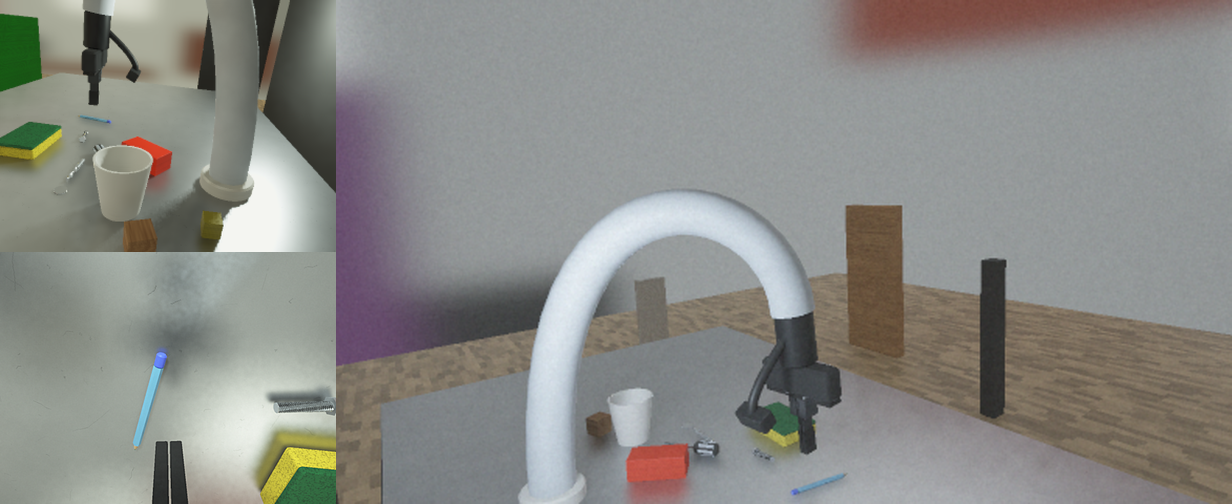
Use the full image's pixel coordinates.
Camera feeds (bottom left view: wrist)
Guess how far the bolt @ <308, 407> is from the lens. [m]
0.134 metres
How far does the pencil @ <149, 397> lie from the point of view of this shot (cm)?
13.7 centimetres
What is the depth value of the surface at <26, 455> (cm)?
18.2 centimetres
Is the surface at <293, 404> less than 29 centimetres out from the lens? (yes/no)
yes
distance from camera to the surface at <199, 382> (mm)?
138 millimetres
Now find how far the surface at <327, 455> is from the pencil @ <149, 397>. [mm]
158 millimetres
